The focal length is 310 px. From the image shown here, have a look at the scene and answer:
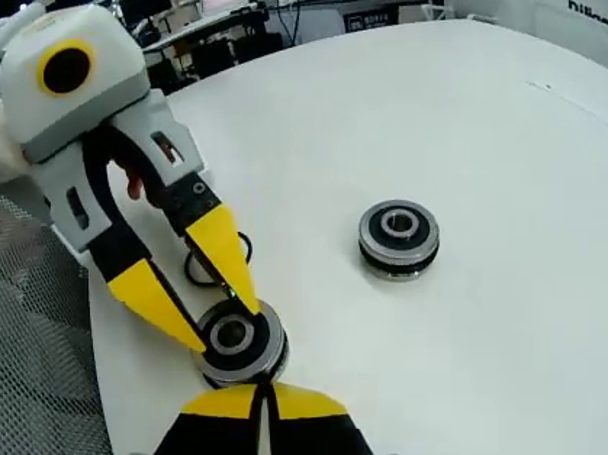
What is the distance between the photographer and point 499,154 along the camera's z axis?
0.685 feet

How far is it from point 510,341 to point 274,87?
15.49 inches

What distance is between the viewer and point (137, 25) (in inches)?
103.59

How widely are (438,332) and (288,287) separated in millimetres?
79

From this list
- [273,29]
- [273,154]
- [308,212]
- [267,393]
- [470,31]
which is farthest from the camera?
[273,29]

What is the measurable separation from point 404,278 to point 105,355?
16.9cm

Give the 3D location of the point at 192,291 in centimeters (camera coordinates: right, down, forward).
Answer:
(-6.3, 3.7, 16.4)

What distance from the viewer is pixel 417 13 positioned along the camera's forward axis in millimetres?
1812

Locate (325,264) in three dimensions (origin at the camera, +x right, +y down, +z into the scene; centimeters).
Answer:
(1.2, 2.0, 16.3)

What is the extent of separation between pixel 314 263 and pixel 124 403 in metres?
0.126

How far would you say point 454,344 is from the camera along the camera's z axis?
0.386ft

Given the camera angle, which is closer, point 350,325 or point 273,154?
point 350,325

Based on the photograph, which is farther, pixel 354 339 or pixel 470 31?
pixel 470 31

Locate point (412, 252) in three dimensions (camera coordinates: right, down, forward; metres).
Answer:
(0.051, 0.011, 0.136)

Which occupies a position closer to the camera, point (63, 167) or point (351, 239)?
point (63, 167)

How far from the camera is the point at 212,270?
129 mm

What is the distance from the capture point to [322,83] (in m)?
0.373

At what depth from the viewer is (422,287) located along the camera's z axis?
0.466ft

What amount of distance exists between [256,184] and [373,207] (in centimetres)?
10.1

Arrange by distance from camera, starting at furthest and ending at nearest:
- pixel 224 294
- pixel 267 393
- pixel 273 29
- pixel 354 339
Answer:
pixel 273 29
pixel 224 294
pixel 354 339
pixel 267 393

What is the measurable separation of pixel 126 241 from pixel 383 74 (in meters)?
0.379

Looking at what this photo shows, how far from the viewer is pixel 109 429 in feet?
0.343

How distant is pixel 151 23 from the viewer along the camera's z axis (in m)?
2.716
